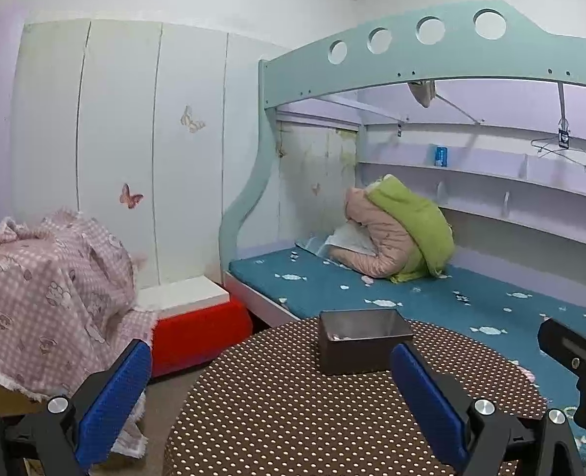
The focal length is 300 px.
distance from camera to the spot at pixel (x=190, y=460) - 10.0 inches
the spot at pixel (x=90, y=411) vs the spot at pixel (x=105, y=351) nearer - The spot at pixel (x=90, y=411)
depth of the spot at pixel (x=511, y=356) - 32.1 inches
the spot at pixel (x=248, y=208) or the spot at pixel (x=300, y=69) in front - The spot at pixel (x=300, y=69)
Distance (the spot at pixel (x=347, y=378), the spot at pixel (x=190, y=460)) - 10.3 inches
